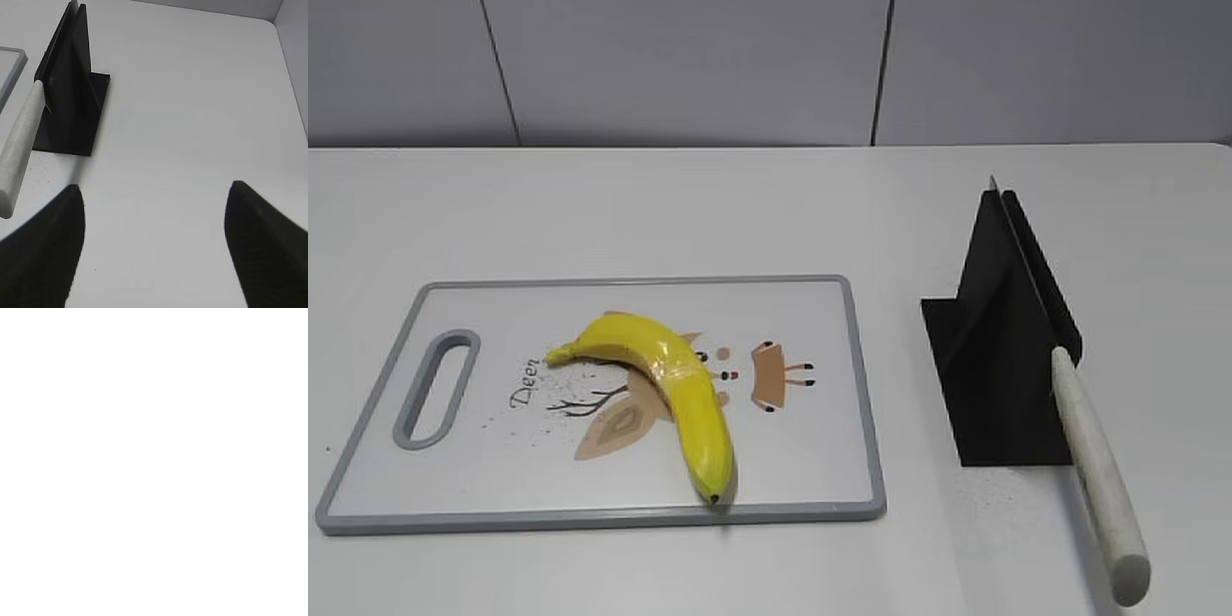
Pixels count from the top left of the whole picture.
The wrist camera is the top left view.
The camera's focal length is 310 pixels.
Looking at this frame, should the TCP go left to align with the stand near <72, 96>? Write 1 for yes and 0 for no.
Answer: 1
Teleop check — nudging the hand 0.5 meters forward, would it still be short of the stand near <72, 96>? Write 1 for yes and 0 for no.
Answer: 0
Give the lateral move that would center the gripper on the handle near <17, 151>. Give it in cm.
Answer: Roughly 11.5 centimeters left.
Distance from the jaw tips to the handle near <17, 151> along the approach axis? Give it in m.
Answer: 0.142 meters more.
